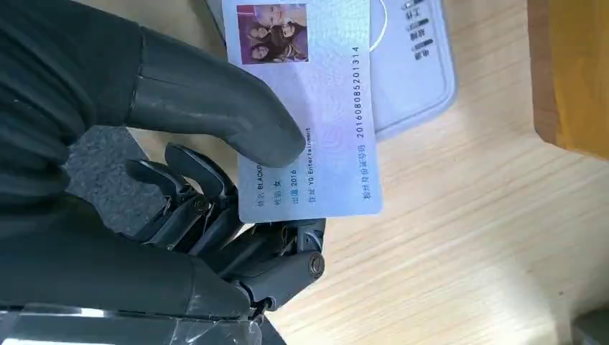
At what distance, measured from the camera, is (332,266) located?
0.212 metres

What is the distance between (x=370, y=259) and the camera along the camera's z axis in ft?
0.703

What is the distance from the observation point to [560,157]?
19.3cm

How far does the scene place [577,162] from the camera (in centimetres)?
19.7

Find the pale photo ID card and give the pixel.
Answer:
[312,108]
